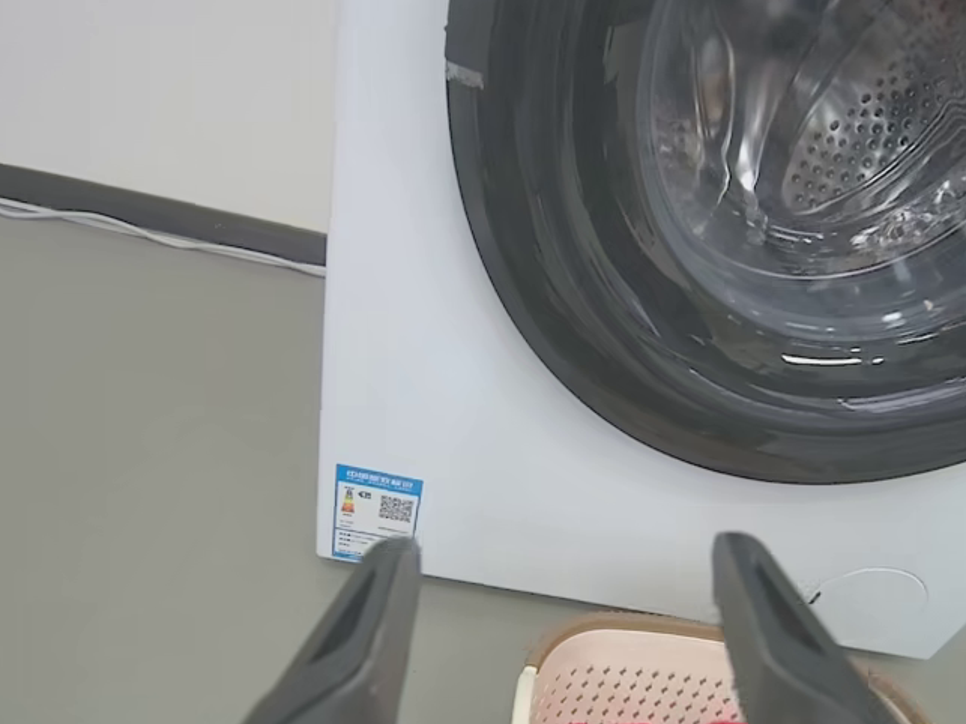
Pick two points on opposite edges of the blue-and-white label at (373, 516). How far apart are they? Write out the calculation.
Actual size ≈ 6.6 cm
Edge pixels: (335, 511), (415, 523)
Apparent size = √((415 − 335)² + (523 − 511)²) = 81 px
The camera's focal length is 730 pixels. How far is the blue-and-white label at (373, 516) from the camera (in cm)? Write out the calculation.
Depth = focal length × actual size / apparent size = 730 × 6.6 / 81 = 59.5 cm
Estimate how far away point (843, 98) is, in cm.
42.0
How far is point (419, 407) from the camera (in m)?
0.526
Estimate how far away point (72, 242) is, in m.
0.945
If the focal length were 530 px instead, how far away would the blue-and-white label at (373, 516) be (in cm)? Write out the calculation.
Depth = focal length × actual size / apparent size = 530 × 6.6 / 81 = 43.2 cm
